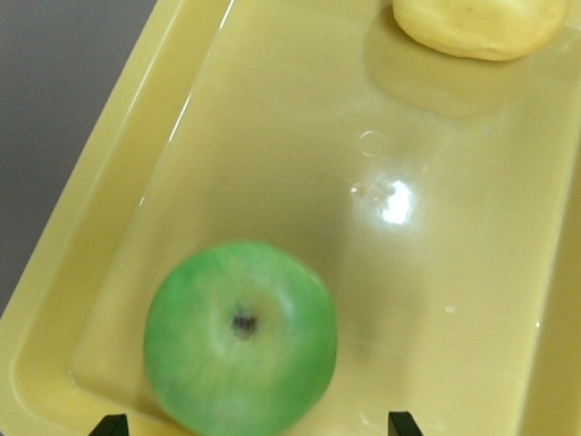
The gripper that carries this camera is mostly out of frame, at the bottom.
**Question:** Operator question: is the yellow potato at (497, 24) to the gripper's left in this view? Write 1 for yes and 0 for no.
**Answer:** 0

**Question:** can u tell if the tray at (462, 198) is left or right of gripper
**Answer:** right

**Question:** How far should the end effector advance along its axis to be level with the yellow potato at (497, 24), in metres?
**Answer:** About 0.077 m along the axis.

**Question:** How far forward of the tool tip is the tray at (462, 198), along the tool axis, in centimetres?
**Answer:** About 7.6 cm along the axis.

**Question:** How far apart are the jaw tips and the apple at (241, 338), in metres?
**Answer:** 0.039 m from the fingertips.

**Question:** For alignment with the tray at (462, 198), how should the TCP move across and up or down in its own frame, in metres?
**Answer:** Move 0.104 m right and 0.085 m up.

